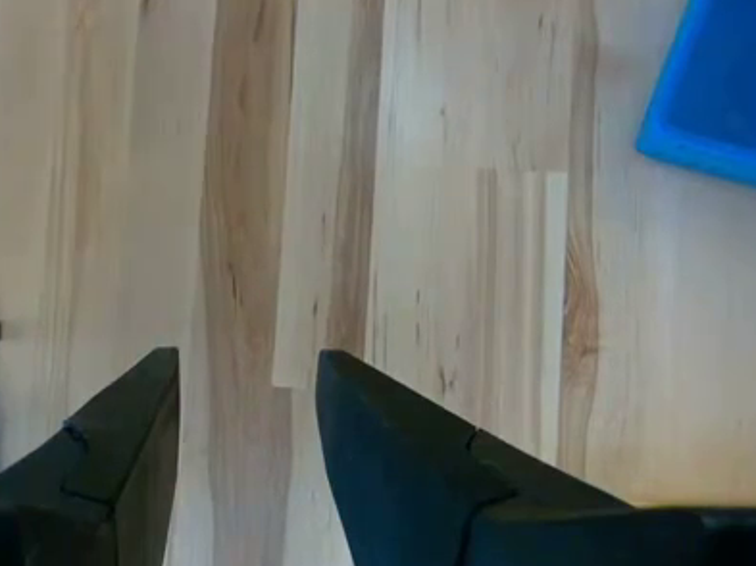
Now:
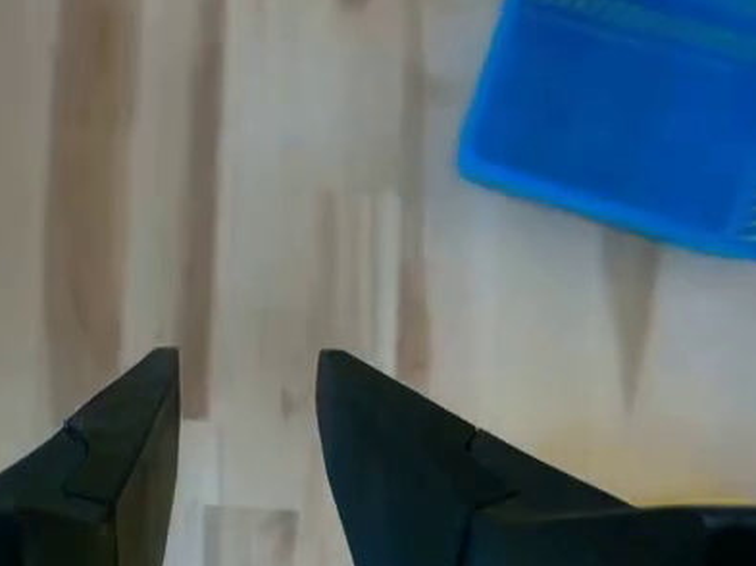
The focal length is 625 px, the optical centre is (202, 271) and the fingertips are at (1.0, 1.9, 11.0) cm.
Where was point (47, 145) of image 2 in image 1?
[205, 127]
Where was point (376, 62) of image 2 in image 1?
[544, 36]
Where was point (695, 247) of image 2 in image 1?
out of view
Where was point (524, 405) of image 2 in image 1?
[710, 394]
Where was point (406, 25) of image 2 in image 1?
out of view
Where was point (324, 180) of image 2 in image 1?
[485, 157]
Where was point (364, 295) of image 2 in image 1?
[528, 275]
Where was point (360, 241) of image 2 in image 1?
[524, 220]
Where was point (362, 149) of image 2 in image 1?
[528, 125]
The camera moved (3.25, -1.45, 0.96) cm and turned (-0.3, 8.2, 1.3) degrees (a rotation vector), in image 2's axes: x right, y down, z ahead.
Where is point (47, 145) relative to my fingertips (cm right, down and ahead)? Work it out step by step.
Match in image 1: (205, 127)
Lens distortion: small
Without the rotation = (205, 127) rotated by (0.3, -8.2, -1.3) degrees = (112, 123)
Disparity in x = 112 - 47 = 65 px
Pixels from centre = 112 - 202 = -90 px
Depth = (focal length × move right - pixels from centre × move ahead) / disparity = (625 × 3.25 - (-90) × 0.96) / 65 = (2031.25 - (-86.4)) / 65 = 2117.65 / 65 = 32.6 cm
Right of the camera = (x - centre x) × depth / focal length = (47 - 202) × 32.6 / 625 = -8.1 cm
Down from the camera = (y - centre y) × depth / focal length = (145 - 271) × 32.6 / 625 = -6.6 cm
Offset = (right, down, depth) - fingertips = (-8.1, -6.6, 32.6) - (1.0, 1.9, 11.0) = (-9.1, -8.5, 21.6) cm
If I closed now, would that point be between the fingertips? no
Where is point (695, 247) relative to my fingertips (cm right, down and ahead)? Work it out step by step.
Match in image 1: out of view, so can't triangulate
Estimated depth ≈ 26.6 cm
Right of the camera ≈ 21.3 cm
Down from the camera ≈ -1.0 cm
Offset = (right, down, depth) - fingertips = (21.3, -1.0, 26.6) - (1.0, 1.9, 11.0) = (20.3, -2.9, 15.6) cm
If I closed now, would that point be between the fingertips? no
